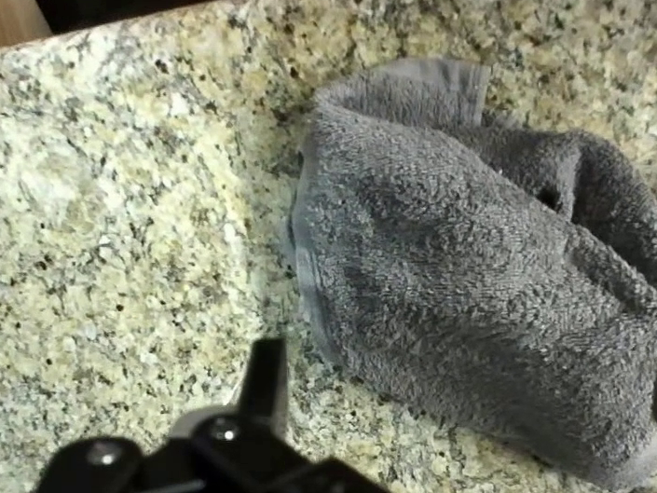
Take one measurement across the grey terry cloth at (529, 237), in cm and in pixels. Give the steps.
Real size ~ 18.6 cm
Edges: (461, 423), (569, 131)
Size in the image = sqrt((569 - 461)**2 + (423 - 131)**2) = 311 px
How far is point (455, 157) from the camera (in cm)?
33.1
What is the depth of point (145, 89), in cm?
42.5
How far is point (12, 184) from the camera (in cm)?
46.0
